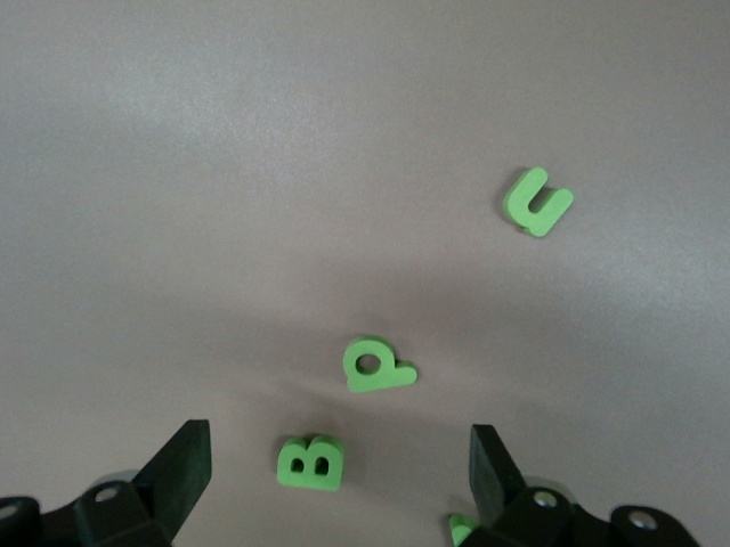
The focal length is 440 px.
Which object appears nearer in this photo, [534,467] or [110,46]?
[110,46]

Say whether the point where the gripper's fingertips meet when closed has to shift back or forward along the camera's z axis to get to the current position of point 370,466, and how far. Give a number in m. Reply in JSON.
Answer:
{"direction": "forward", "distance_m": 0.056}

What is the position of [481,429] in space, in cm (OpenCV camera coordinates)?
(3.6, 4.8, 14.1)

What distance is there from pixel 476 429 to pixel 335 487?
0.102 m

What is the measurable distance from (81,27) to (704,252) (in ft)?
0.974

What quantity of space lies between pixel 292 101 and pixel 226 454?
6.82 inches

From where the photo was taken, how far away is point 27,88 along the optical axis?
0.198 metres

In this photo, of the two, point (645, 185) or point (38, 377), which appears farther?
point (38, 377)

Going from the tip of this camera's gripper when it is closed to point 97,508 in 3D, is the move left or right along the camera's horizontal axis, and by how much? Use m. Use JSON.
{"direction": "left", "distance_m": 0.052}

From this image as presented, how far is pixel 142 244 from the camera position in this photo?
0.680ft

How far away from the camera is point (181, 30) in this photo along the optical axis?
19.3 centimetres

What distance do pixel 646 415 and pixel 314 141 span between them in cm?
20.3

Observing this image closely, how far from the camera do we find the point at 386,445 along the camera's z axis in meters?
0.218

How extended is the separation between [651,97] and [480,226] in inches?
3.59

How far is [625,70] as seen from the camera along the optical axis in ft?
0.620

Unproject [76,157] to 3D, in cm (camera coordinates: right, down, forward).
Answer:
(-13.5, -5.6, 20.2)

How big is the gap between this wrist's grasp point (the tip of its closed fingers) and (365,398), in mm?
52

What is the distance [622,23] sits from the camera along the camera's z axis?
186mm

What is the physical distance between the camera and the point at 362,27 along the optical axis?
19.0cm

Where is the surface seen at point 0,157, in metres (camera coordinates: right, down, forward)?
(-0.171, -0.056, 0.203)

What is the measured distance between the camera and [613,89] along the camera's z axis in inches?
7.50

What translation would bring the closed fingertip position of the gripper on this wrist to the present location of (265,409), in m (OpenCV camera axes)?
(-0.041, 0.002, 0.053)

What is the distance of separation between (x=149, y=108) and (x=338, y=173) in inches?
3.54

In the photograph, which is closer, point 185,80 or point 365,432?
point 185,80

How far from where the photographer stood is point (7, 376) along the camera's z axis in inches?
8.64
